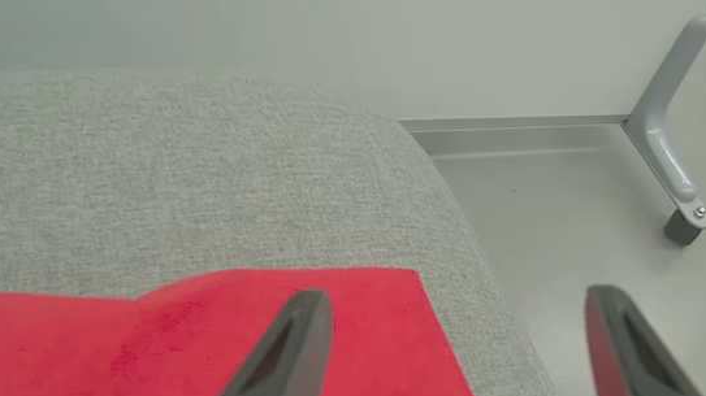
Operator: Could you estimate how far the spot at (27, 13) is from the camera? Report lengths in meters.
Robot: Estimated at 0.611 metres.
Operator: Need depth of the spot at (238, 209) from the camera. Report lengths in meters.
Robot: Its depth is about 0.260 metres.
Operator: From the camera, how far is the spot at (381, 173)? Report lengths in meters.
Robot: I'd say 0.303 metres.
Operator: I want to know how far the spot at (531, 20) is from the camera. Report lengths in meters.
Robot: Roughly 0.781 metres.
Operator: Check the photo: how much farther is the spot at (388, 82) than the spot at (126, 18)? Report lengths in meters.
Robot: 0.156 metres behind.
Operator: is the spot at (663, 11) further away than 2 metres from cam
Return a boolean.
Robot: False
